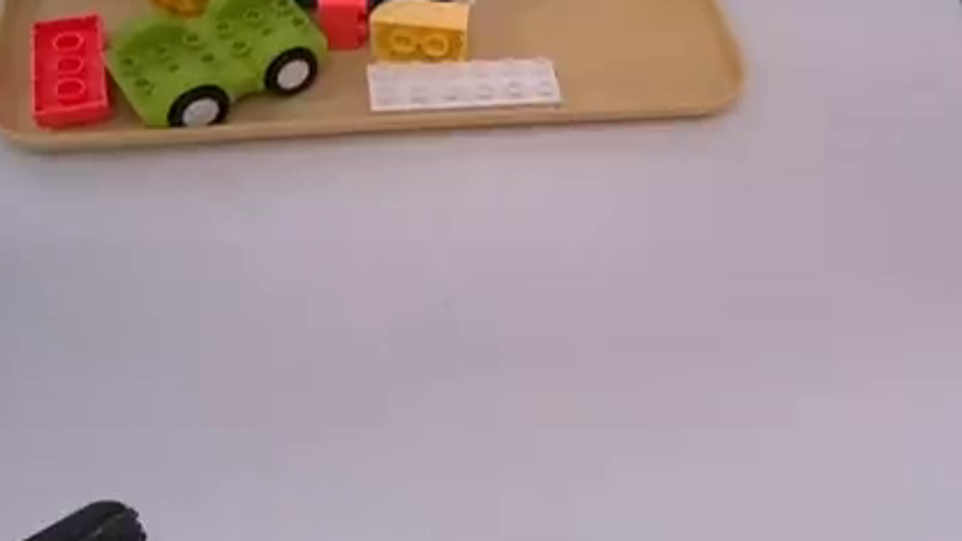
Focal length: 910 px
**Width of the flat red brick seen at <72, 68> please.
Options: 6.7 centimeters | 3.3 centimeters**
3.3 centimeters

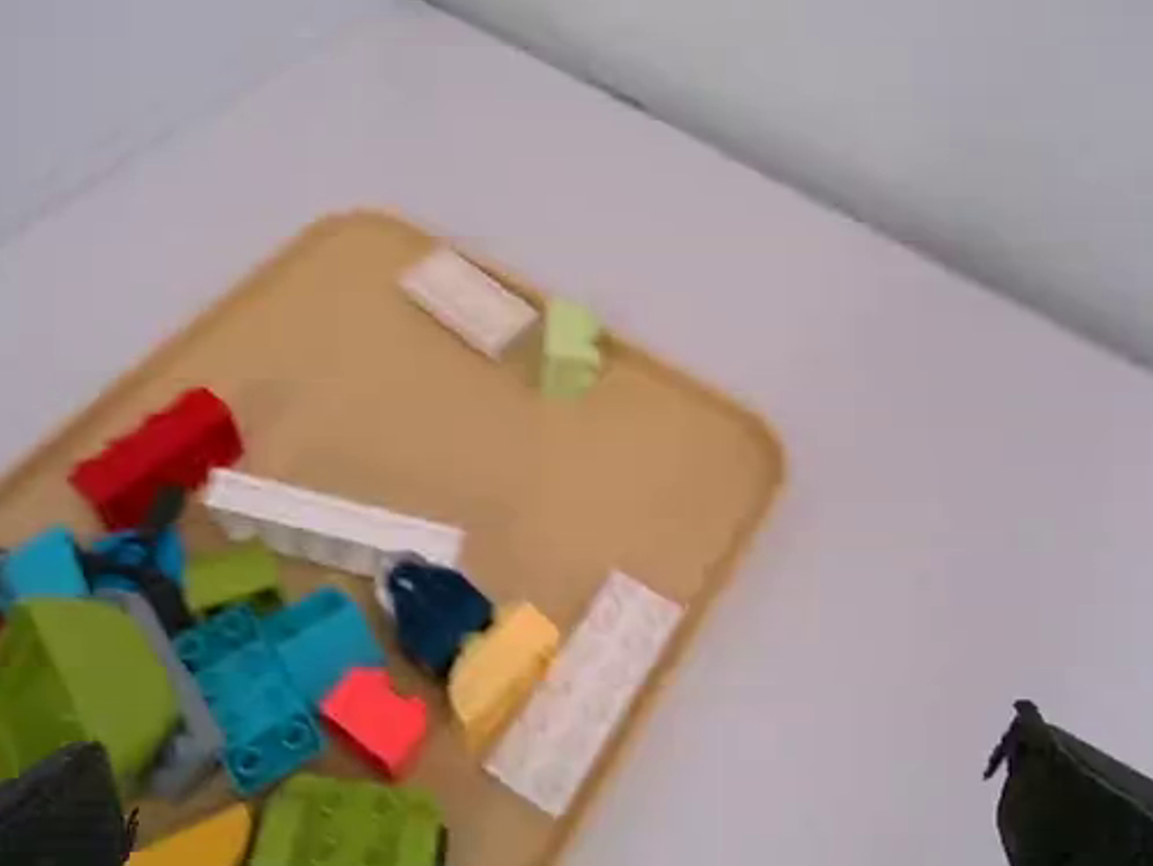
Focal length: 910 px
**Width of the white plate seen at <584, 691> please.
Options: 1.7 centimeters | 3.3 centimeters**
3.3 centimeters

